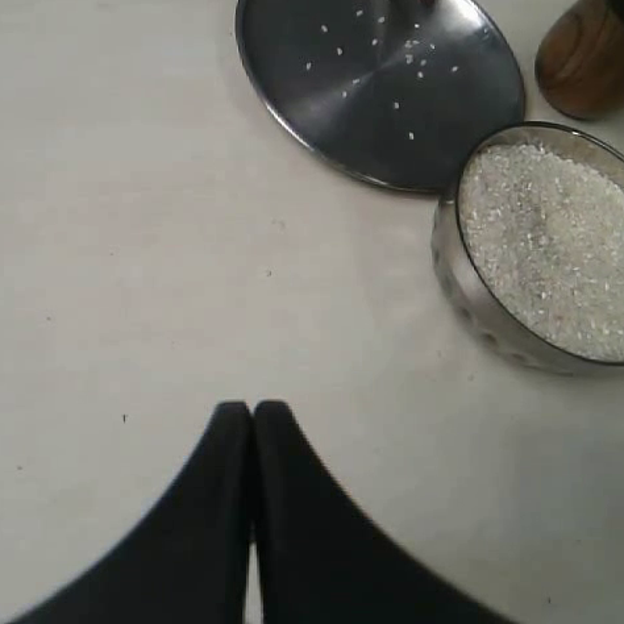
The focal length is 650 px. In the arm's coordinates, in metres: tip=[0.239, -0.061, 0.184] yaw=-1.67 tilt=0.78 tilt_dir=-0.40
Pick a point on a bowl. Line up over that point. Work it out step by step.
Bowl: at (464, 285)
Going straight down, the gripper lands at: (125, 500)
Error right in the picture ≈ 0.154 m
Error up in the picture ≈ 0.102 m
Picture right, in the arm's axes = (cos(yaw), sin(yaw)) = (cos(-1.67), sin(-1.67)) = (-0.099, -0.995)
Picture up, in the arm's axes = (-sin(yaw), cos(yaw)) = (0.995, -0.099)
Move = error right × picture right + error up × picture up = 0.154 × (-0.099, -0.995) + 0.102 × (0.995, -0.099) = (0.086, -0.163) m
New position = tip + move = (0.239, -0.061) + (0.086, -0.163) = (0.325, -0.224) m
Distance to move = √(0.086² + (-0.163)²) = 0.184 m
Already lined up (within 0.02 m)? 0.184 ≥ 0.02, so no
